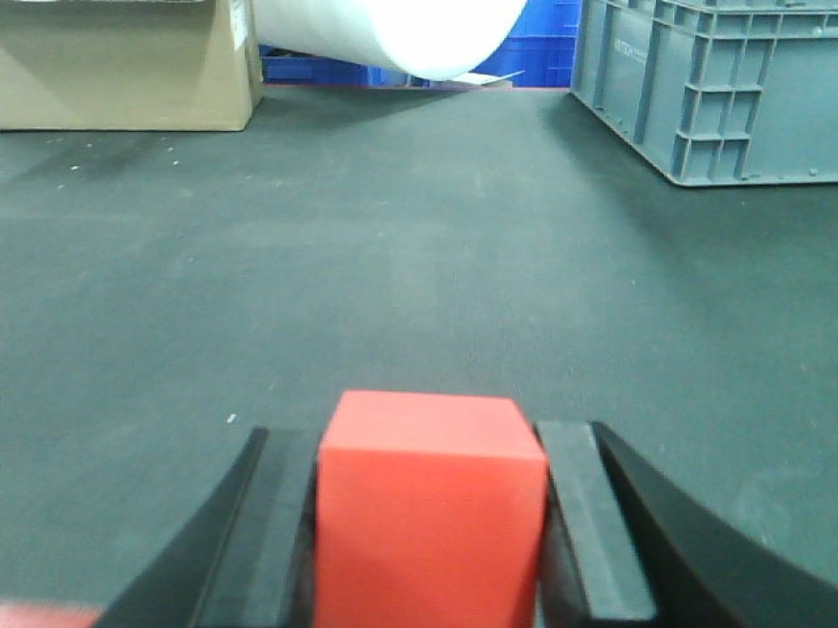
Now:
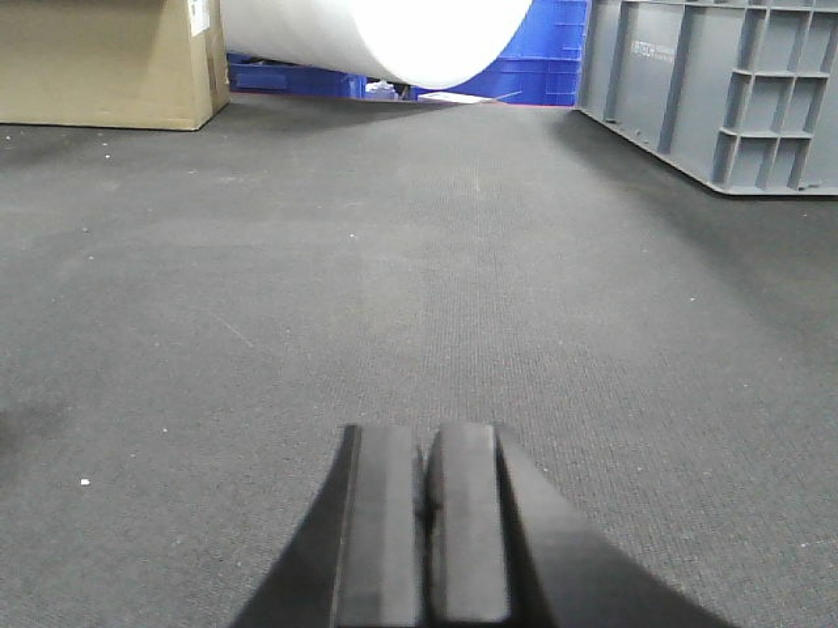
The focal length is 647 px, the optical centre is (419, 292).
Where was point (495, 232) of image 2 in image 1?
[491, 226]
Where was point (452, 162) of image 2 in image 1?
[459, 157]
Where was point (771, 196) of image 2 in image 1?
[719, 186]
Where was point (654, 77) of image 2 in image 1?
[632, 75]
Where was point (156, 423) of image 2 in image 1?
[265, 382]
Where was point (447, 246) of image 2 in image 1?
[453, 241]
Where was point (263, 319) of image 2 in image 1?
[323, 307]
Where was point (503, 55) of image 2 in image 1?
[507, 37]
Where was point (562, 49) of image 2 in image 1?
[562, 26]
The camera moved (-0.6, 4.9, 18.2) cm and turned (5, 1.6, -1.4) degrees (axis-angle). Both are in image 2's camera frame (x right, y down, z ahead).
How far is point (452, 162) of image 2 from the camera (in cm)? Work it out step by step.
Match in image 1: (459, 157)
Lens distortion: small
Without the rotation = (459, 157) rotated by (-5, -1.6, 1.4) degrees = (443, 216)
Shift in y = 216 - 162 = 54 px
Pixels from centre = 216 - 292 = -76 px
Depth = (focal length · move down - pixels from centre · move ahead) / shift = (647 · 4.9 - (-76) · 18.2) / 54 = (3170.3 - (-1383.2)) / 54 = 4553.5 / 54 = 84.3 cm
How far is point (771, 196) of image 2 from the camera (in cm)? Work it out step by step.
Match in image 1: (719, 186)
Lens distortion: small
Without the rotation = (719, 186) rotated by (-5, -1.6, 1.4) degrees = (696, 251)
Shift in x = 696 - 771 = -75 px
Pixels from centre = 696 - 419 = 277 px
Depth = (focal length · move right - pixels from centre · move ahead) / shift = (647 · (-0.6) - 277 · 18.2) / (-75) = (-388.2 - 5041.4) / (-75) = -5429.6 / (-75) = 72.4 cm
